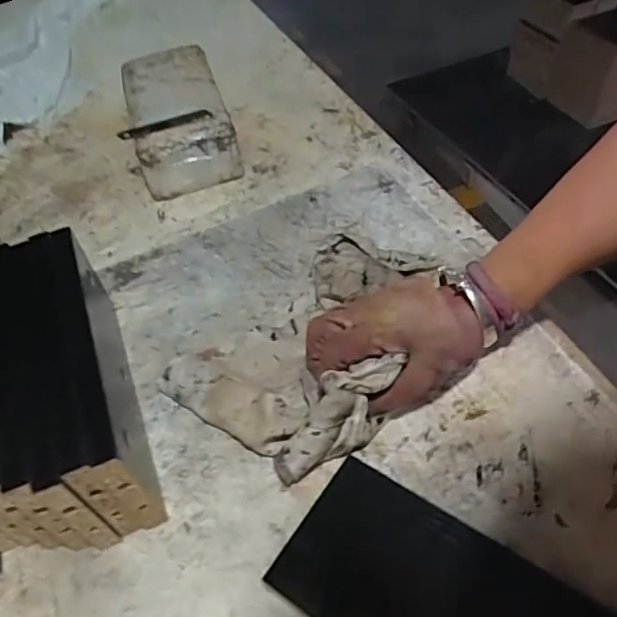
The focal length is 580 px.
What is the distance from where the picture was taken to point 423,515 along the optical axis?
34.9 cm

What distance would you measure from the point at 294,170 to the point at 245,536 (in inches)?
15.79

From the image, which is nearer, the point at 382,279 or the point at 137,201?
the point at 382,279

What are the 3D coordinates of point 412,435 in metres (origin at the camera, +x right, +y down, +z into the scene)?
(0.072, 0.088, 0.400)

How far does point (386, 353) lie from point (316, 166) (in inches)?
12.32

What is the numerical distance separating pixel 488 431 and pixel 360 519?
0.112 m

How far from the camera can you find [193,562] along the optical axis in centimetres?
36.1

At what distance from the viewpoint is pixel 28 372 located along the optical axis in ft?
1.592

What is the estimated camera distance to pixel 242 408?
41.0 cm

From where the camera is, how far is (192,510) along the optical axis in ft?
1.258

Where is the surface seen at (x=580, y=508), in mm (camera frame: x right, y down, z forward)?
(169, 124, 358)

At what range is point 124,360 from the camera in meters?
0.473

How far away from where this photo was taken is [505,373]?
425mm

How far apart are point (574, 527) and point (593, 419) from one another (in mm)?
80

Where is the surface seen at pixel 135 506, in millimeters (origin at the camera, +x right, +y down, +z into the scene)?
(-106, 121, 351)

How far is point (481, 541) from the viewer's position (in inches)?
13.18

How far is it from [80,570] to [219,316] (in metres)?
0.215

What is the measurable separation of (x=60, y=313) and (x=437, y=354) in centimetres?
29.9

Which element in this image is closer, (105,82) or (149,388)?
(149,388)

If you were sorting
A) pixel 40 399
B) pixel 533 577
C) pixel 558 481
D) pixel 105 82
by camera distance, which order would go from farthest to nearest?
1. pixel 105 82
2. pixel 40 399
3. pixel 558 481
4. pixel 533 577

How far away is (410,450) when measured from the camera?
0.394 meters

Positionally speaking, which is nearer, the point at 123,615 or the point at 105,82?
the point at 123,615

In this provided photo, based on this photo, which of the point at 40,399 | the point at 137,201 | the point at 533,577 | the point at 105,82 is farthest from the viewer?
the point at 105,82
